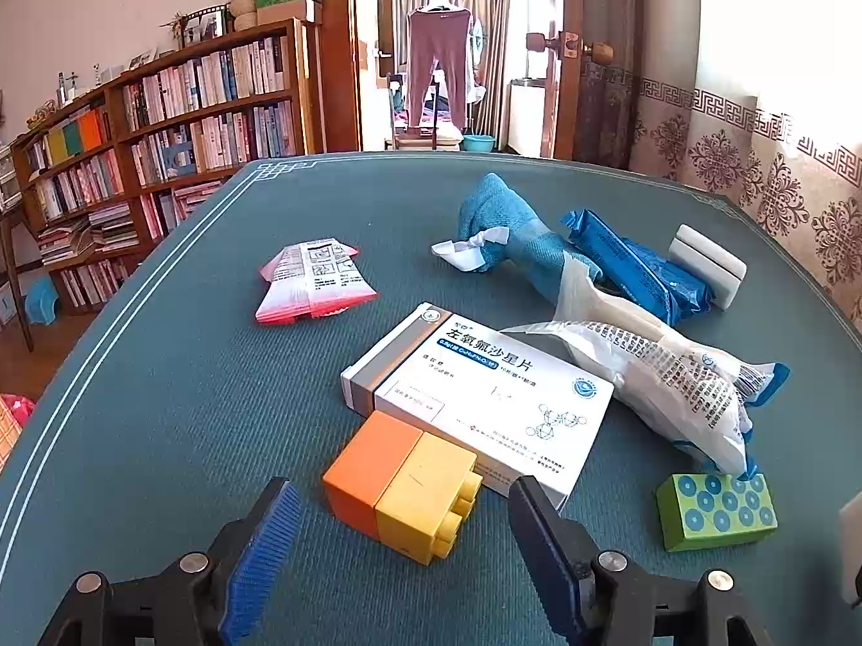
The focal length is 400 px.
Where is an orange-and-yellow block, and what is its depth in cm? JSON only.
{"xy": [401, 485], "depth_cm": 11.5}
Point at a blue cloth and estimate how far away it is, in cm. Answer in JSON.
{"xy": [533, 247], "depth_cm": 21.3}
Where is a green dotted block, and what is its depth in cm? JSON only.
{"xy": [704, 511], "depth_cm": 11.6}
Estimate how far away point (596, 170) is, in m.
0.449
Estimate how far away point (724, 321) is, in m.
0.220
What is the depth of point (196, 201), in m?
1.275
